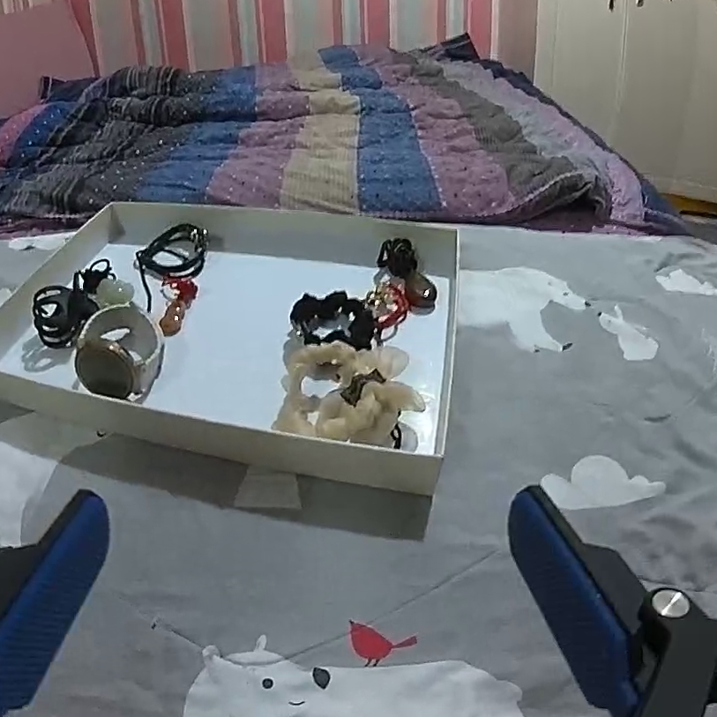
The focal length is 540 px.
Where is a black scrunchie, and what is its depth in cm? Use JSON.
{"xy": [306, 314], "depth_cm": 37.6}
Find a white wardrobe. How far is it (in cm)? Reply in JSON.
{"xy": [674, 3], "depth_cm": 163.2}
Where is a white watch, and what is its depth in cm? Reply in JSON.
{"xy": [110, 366], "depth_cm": 32.4}
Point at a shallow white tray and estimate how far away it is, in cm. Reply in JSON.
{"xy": [218, 393], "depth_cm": 34.5}
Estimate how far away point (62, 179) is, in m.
1.258
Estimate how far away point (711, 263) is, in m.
0.443
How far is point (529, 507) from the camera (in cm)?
10.5
